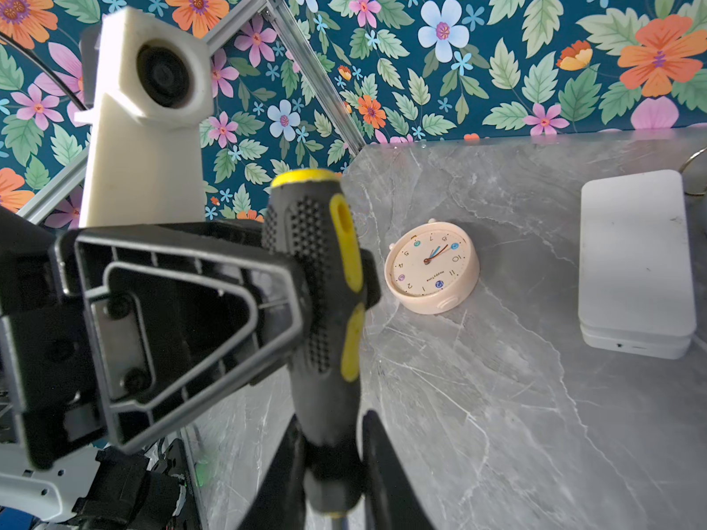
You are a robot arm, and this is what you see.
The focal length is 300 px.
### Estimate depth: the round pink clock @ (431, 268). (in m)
Roughly 0.406 meters from the viewpoint.

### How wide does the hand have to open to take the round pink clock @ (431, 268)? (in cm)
Maybe 11.9 centimeters.

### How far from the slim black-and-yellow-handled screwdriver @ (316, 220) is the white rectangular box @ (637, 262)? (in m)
Somewhere around 0.314 meters.

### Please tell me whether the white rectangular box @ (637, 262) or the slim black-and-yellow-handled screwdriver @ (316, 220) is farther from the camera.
The white rectangular box is more distant.

